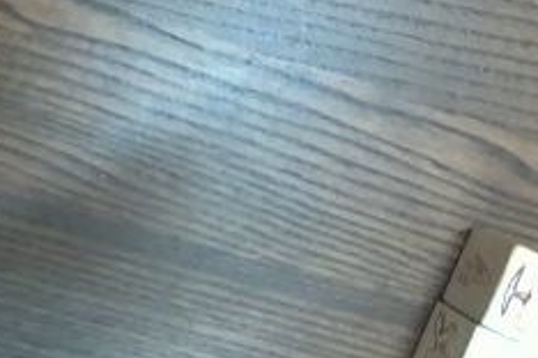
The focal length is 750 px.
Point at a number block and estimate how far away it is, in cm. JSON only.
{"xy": [513, 290], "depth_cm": 25.5}
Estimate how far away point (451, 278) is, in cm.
28.0
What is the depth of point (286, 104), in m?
0.272
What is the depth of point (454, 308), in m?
0.271
